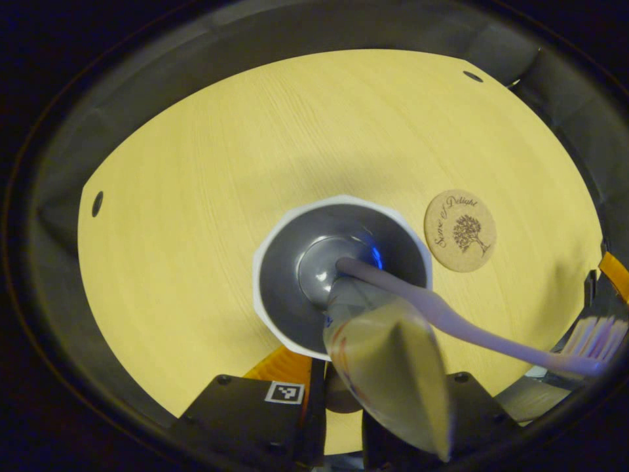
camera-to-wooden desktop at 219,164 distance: 226 mm
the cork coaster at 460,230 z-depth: 182 mm
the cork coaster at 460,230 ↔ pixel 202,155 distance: 329 mm
